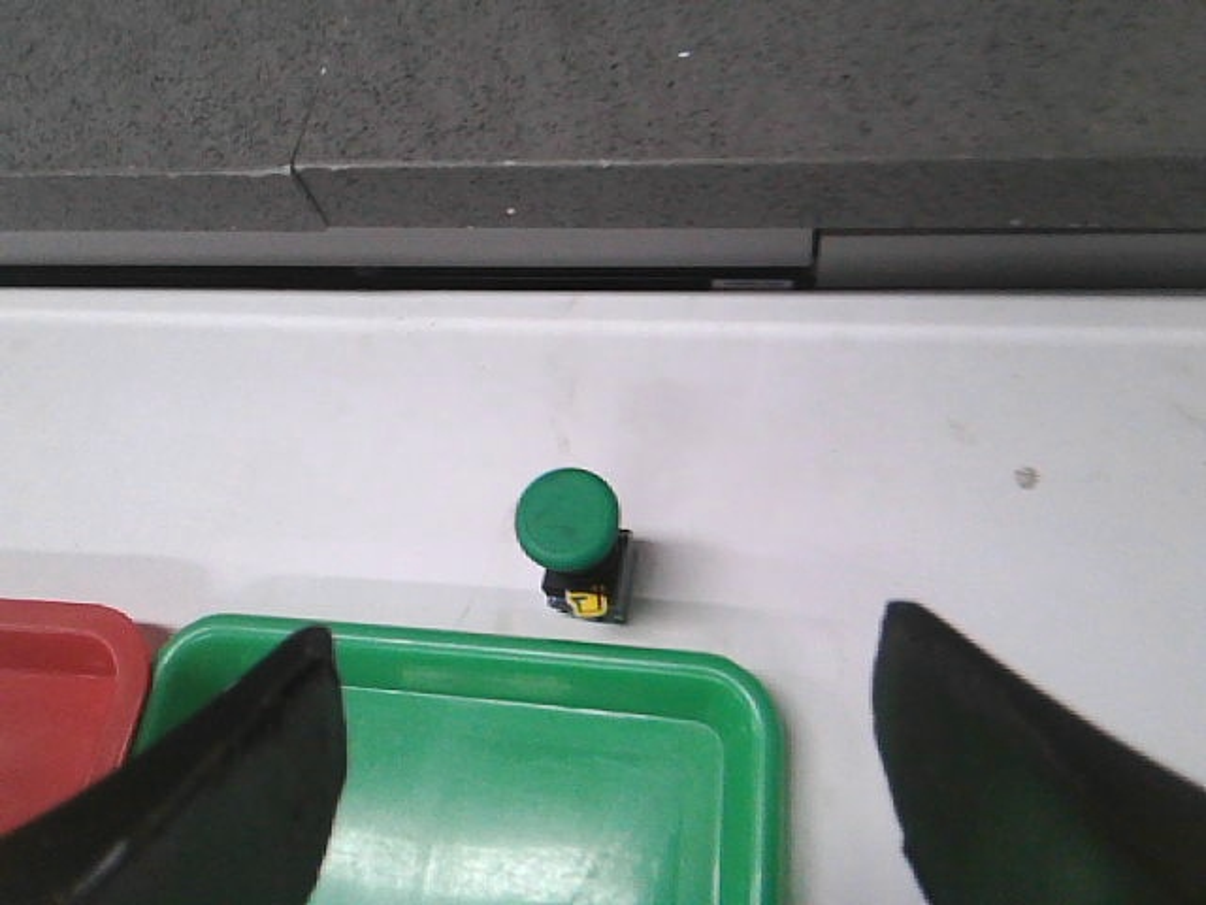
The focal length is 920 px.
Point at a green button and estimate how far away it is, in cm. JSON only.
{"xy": [568, 513], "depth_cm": 31.8}
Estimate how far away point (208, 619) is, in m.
0.374
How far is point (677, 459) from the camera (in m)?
0.406
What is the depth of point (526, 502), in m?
0.321
